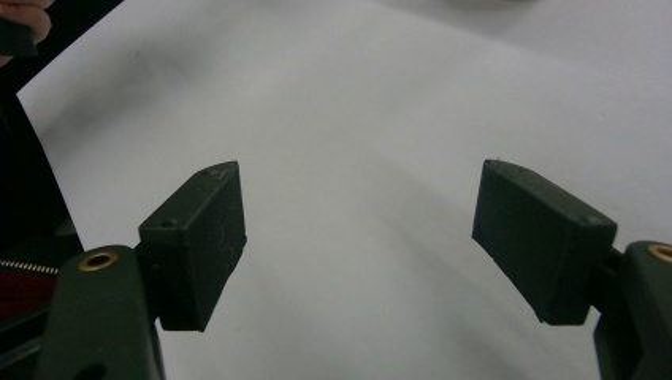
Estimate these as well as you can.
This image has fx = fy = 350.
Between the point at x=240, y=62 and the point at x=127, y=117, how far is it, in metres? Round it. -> 0.12 metres
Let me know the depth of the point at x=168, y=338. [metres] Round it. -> 0.18 metres
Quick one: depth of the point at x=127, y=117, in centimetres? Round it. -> 31 centimetres
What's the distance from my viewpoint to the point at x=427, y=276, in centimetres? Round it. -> 15 centimetres
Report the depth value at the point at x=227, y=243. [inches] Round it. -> 4 inches
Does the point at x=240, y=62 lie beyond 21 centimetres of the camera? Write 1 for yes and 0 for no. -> 1
